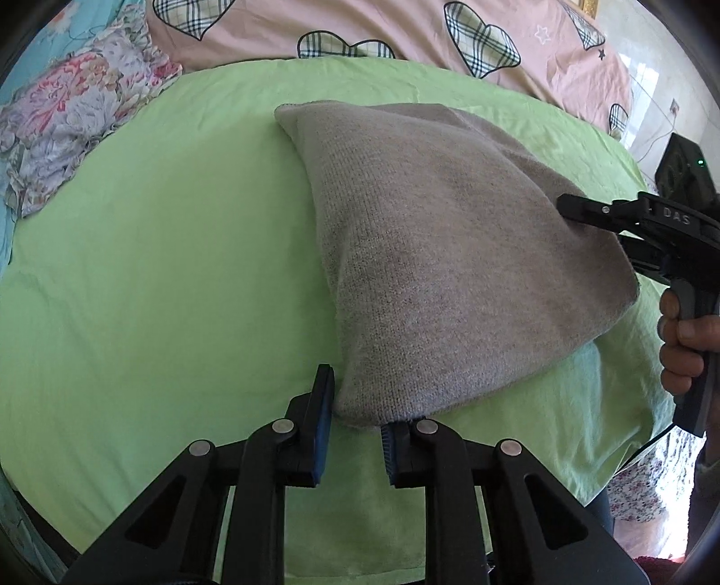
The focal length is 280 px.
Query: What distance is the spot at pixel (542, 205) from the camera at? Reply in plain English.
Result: Its depth is about 14.3 cm.
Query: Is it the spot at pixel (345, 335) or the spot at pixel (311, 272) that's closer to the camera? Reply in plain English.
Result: The spot at pixel (345, 335) is in front.
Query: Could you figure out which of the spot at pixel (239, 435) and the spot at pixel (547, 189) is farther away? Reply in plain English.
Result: The spot at pixel (547, 189) is the farther one.
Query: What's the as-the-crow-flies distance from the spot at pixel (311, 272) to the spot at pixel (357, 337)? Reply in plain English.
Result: About 7.1 cm, straight-line.
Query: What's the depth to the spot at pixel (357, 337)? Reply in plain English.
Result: 9.8 cm.
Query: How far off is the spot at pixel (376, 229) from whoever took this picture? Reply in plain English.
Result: About 10.8 cm.
